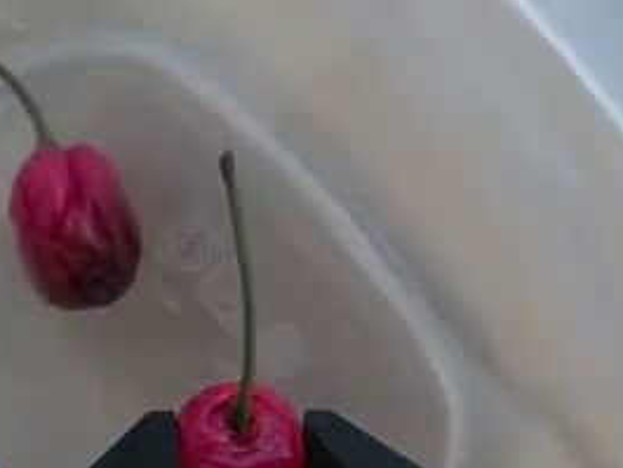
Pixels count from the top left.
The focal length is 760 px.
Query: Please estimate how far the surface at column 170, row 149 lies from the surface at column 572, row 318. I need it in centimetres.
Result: Approx. 7.1 centimetres
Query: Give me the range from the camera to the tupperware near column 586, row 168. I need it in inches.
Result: Approx. 5.2 inches
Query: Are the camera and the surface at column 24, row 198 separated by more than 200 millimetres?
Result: No
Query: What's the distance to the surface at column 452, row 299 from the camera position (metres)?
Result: Approx. 0.131 metres
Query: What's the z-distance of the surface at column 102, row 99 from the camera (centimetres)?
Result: Approx. 12.3 centimetres
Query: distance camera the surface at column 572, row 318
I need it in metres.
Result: Approx. 0.133 metres
